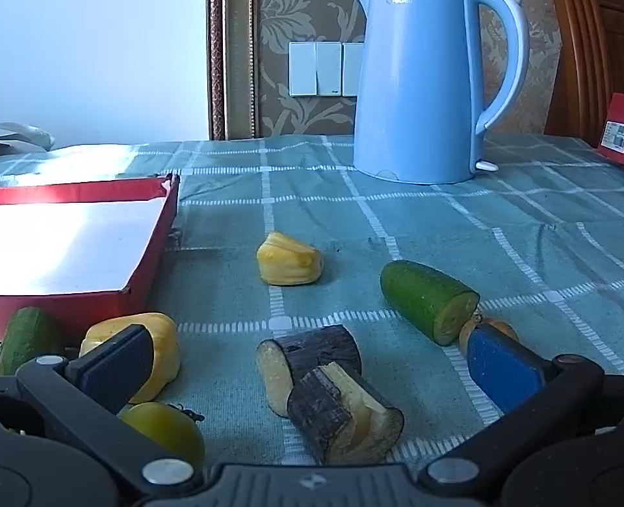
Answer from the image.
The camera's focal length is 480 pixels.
How far back from the lens is the spot at column 348, row 286? I need it in cm. A rough figure will do. Just the number.
31
From the viewpoint of this shot, is the spot at column 620, row 251 under 82 cm away? (yes/no)
Yes.
Given the spot at column 374, row 299 and the spot at column 558, row 64, return the one closer to the camera.
spot at column 374, row 299
What's the camera depth reading for the spot at column 473, row 113? I need it in cm. A rough figure will do. Just the number.
50
nearer the camera? the spot at column 357, row 165 or the spot at column 112, row 305
spot at column 112, row 305
What's the straight distance from the spot at column 374, row 299 over to the spot at column 112, row 305? I need it in cm. A rough figure will do. Just the number.
15
